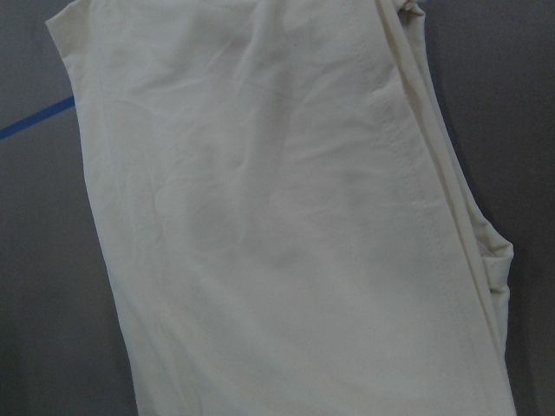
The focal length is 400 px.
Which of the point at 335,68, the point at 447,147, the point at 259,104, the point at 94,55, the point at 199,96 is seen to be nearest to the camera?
the point at 447,147

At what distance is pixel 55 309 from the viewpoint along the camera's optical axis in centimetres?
38.8

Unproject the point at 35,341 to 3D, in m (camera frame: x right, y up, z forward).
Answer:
(-0.245, -0.136, 0.402)

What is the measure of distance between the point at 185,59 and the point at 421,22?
176mm

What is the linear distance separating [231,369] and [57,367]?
20.4 cm

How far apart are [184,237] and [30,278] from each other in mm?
200

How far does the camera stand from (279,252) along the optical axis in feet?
0.94

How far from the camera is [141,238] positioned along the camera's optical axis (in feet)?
1.09

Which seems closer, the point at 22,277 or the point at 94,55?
the point at 94,55

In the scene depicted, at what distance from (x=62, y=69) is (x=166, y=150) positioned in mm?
155

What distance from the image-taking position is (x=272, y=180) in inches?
11.34

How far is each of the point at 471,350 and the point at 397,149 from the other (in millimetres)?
129

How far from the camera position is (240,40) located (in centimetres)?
29.7

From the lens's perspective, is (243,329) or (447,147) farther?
(243,329)

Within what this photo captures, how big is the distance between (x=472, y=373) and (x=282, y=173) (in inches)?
6.81

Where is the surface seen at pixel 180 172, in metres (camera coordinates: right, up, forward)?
(-0.078, 0.027, 0.319)

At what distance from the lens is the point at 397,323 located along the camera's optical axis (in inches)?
10.01

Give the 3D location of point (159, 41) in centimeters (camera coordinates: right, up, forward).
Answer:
(-9.6, 13.5, 32.6)

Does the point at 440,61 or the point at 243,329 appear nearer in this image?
the point at 440,61

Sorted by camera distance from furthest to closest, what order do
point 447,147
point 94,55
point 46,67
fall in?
point 46,67 → point 94,55 → point 447,147

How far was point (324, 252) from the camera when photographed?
27.3cm

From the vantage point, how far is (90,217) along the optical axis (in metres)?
0.37

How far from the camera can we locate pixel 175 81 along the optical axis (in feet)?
1.05
